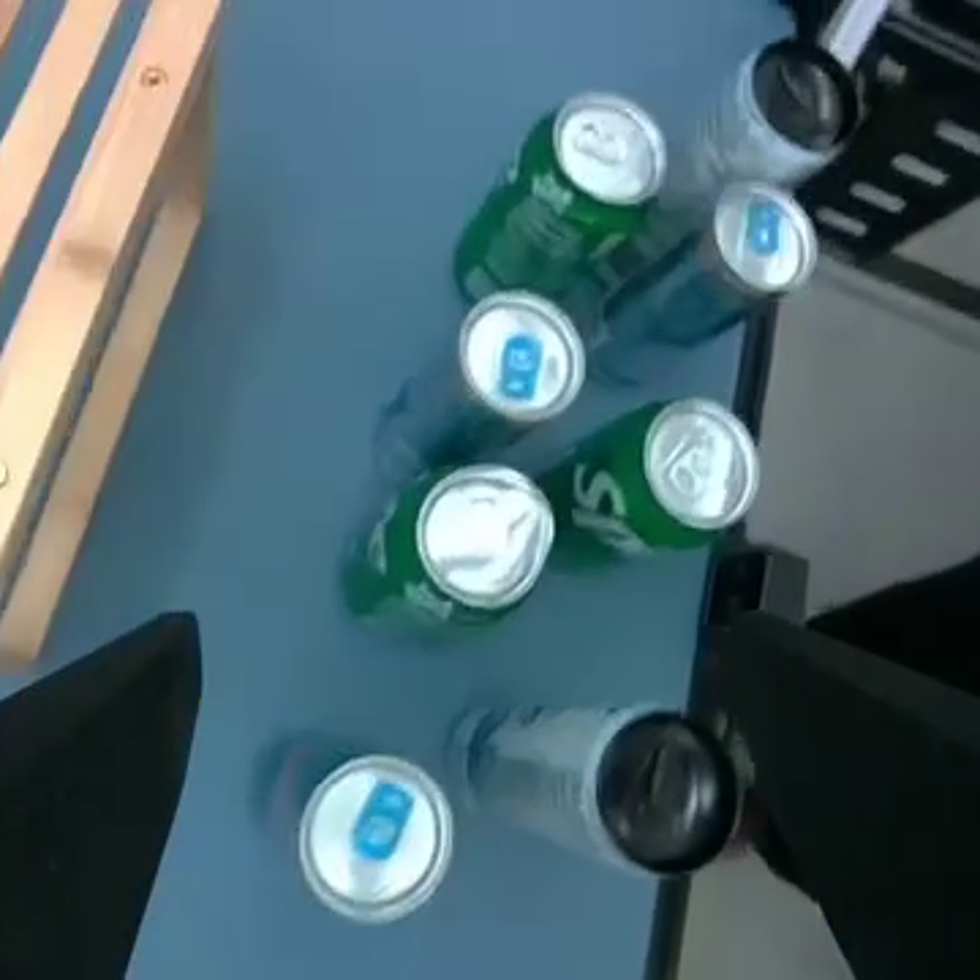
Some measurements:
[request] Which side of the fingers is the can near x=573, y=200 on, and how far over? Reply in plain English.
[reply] About 0.072 m to the right.
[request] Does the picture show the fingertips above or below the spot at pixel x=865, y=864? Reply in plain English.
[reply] The fingertips appear above the spot at pixel x=865, y=864 in the picture.
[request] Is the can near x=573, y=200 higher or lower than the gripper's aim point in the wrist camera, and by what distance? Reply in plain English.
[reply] Just 0.047 m up.
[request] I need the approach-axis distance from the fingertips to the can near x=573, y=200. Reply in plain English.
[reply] The can near x=573, y=200 is 0.317 m ahead.
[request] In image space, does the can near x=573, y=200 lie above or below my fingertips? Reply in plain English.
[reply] In the photo, the can near x=573, y=200 is above the fingertips.
